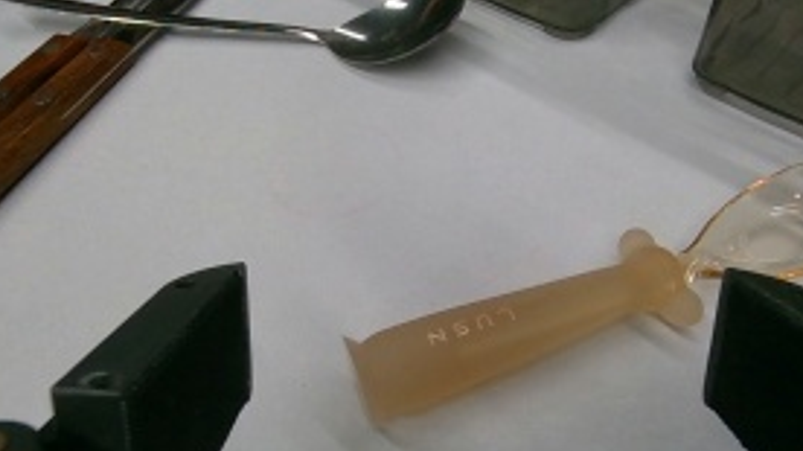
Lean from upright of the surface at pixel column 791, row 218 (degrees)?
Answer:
About 84°
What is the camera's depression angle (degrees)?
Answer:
About 48°
